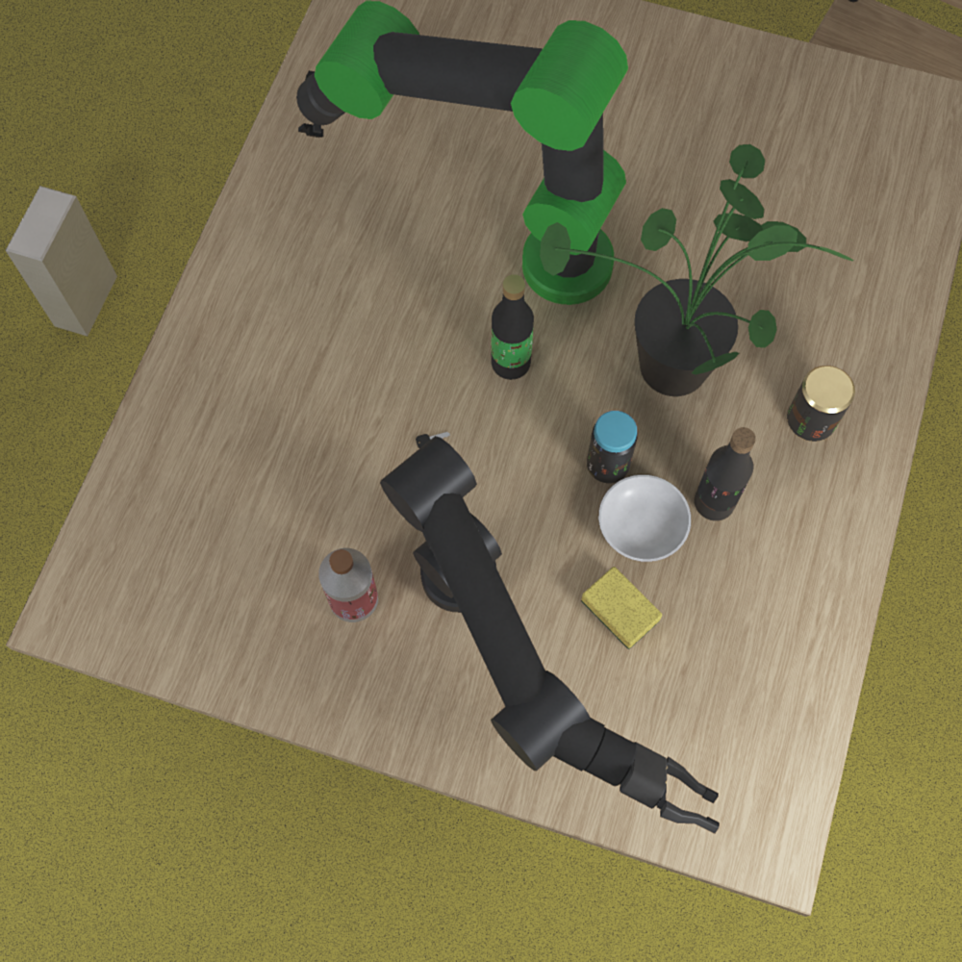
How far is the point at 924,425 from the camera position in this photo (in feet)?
9.217

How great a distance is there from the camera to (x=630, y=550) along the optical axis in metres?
1.842

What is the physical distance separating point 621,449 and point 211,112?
179.6cm

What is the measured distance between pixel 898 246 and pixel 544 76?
0.743 meters

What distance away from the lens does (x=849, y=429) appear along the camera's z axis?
192.2 cm

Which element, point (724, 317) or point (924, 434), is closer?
point (724, 317)

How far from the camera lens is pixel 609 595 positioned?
1.796 m

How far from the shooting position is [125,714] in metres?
2.585

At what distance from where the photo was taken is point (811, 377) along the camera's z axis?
6.008ft

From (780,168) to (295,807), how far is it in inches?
58.14

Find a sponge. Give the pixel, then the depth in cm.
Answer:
[620,607], 179.0 cm

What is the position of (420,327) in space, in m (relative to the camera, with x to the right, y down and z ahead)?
(-0.092, -0.235, 1.987)

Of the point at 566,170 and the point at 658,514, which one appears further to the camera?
the point at 658,514

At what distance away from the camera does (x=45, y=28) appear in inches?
126.61

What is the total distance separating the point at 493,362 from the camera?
193.3cm

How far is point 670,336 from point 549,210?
245 millimetres

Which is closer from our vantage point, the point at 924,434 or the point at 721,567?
the point at 721,567

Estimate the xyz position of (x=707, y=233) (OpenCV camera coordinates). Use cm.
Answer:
(35.7, -39.1, 204.7)
